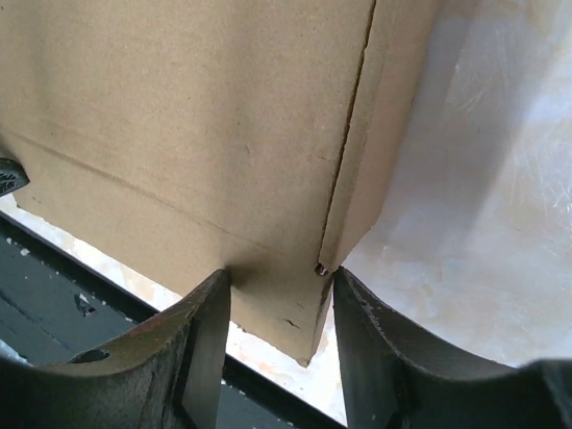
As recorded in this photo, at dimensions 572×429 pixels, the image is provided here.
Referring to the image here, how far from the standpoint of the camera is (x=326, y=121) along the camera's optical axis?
0.349 feet

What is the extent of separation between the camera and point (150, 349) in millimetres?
77

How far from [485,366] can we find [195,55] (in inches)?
4.20

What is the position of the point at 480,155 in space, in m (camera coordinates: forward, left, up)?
(0.138, -0.066, 0.020)

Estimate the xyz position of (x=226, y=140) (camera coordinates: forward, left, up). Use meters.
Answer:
(0.124, 0.018, 0.022)

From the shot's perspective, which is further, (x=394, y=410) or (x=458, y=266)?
(x=458, y=266)

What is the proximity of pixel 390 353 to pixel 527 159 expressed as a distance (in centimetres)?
9.3

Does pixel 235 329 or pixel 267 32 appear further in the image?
pixel 235 329

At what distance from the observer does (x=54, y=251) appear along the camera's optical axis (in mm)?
293

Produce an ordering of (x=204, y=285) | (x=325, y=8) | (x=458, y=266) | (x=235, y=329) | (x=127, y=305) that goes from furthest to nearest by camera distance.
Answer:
(x=127, y=305) → (x=235, y=329) → (x=458, y=266) → (x=204, y=285) → (x=325, y=8)

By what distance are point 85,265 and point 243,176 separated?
204 mm

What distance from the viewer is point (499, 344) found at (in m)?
0.15

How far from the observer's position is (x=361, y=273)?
0.572 feet

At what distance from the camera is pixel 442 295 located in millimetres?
160

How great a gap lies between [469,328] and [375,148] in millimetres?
90

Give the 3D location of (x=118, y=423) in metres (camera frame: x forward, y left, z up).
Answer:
(0.052, 0.021, -0.027)

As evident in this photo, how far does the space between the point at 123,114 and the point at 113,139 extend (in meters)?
0.01

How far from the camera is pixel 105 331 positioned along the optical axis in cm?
28.3

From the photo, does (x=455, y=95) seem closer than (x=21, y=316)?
Yes

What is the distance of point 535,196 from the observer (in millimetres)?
133

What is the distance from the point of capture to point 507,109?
5.10 inches

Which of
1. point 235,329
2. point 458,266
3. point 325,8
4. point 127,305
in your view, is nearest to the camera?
point 325,8

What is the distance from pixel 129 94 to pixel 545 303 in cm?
16.2
